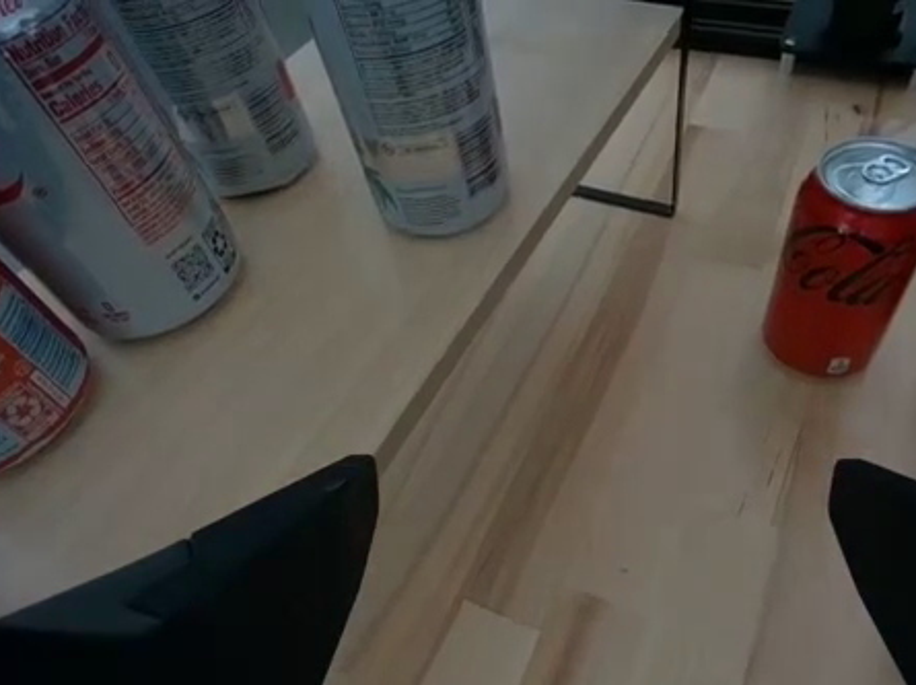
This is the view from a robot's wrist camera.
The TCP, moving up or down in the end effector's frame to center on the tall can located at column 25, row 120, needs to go 6.0 cm up.
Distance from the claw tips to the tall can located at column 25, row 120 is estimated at 19.0 cm.
